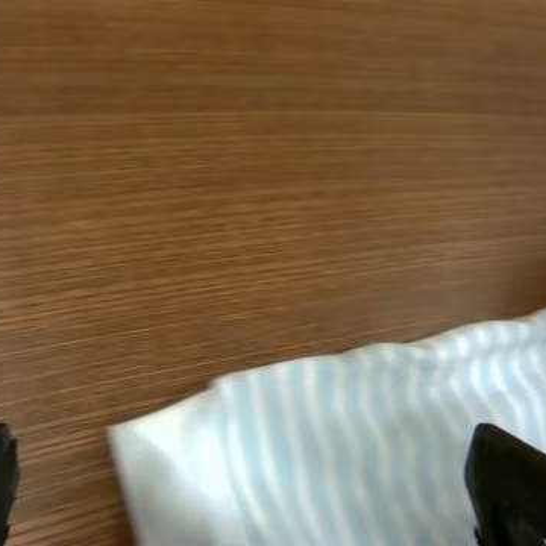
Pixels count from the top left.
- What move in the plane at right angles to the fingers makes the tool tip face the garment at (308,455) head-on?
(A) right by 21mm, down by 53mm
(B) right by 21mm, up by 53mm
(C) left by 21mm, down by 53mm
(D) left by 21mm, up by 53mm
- (A)
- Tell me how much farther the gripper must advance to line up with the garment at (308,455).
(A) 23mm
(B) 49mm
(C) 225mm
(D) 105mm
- (B)
